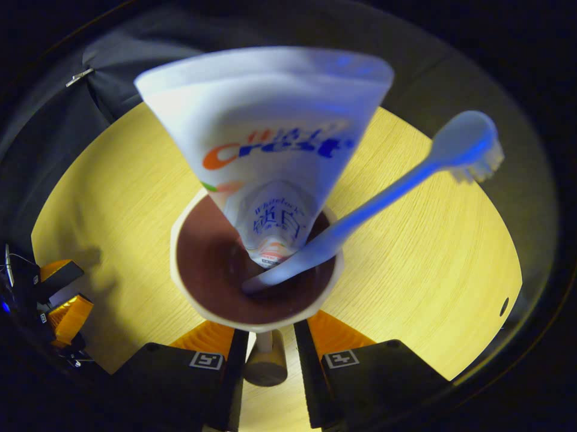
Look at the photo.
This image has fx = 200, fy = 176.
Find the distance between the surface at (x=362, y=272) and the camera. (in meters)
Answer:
~0.174 m
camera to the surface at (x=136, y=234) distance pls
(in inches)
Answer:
~7.1 in
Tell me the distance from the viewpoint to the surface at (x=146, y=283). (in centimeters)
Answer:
~16.1 cm
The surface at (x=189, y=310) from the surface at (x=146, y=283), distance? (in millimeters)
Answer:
~64 mm
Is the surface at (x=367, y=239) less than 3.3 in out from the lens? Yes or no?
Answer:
No
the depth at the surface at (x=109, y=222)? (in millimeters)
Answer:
~184 mm
